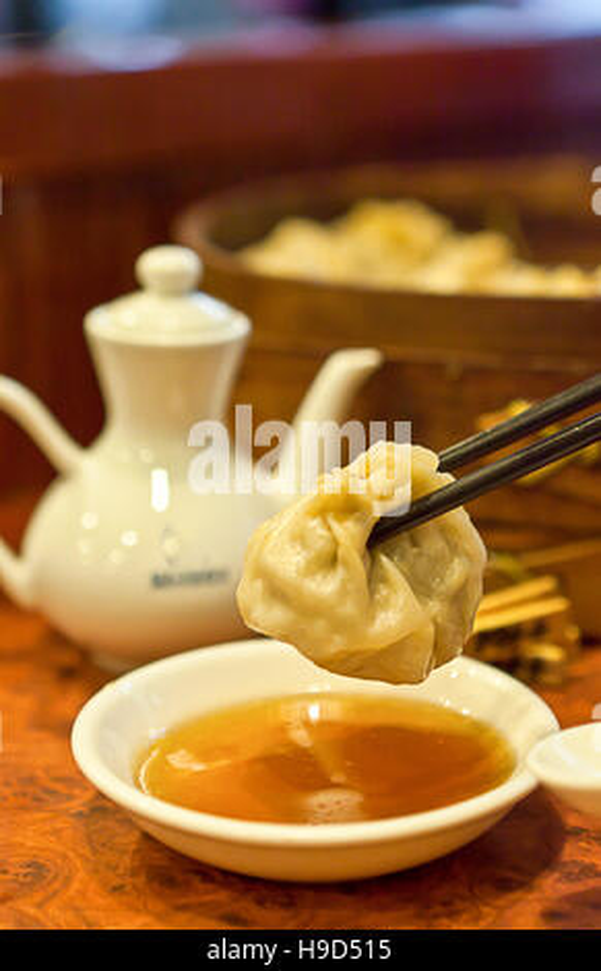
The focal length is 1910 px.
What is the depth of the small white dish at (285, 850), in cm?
43.2
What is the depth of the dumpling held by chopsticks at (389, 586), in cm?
41.6
